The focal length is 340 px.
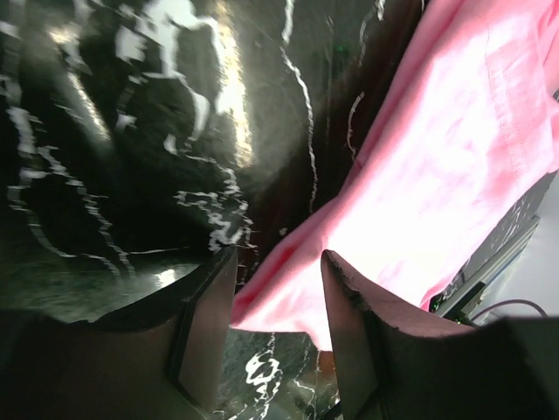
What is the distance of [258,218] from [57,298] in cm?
8.0

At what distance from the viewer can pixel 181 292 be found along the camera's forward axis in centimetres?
9.2

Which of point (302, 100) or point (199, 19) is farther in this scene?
point (302, 100)

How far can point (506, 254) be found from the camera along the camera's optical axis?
23.35 inches

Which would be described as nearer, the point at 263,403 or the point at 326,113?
the point at 326,113

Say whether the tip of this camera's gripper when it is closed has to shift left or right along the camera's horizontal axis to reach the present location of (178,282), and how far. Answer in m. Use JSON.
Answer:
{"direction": "left", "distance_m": 0.028}

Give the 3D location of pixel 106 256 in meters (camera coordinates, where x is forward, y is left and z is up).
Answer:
(0.115, 0.059, -0.015)

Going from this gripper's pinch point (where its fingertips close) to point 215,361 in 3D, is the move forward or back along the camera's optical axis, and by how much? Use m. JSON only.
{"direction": "back", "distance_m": 0.034}

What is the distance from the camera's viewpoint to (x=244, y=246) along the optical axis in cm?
15.5

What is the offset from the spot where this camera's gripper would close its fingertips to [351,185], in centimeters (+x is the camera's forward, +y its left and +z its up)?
(0.7, -3.4, 3.2)

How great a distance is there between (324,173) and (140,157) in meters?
0.09

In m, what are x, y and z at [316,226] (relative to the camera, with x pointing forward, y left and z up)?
(0.158, -0.017, -0.006)

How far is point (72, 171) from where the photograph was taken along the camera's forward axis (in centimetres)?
9.5

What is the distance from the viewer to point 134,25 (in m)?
0.09

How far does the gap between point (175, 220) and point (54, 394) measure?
0.291ft

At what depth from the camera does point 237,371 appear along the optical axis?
0.673 feet

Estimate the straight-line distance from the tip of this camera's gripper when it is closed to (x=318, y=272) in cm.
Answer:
2.5

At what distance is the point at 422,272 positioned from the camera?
0.24 metres

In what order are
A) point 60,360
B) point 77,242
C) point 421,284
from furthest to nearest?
point 421,284
point 77,242
point 60,360

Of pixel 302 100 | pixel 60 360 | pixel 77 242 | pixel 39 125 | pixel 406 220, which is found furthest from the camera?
pixel 406 220

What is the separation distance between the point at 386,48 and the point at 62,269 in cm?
15.6

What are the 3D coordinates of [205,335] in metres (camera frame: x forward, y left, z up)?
(0.100, 0.022, -0.036)

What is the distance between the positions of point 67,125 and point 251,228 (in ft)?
0.27

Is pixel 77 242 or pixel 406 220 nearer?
pixel 77 242

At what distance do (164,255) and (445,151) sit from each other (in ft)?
0.49

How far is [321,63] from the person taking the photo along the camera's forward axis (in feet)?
0.44

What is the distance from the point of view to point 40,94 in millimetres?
83
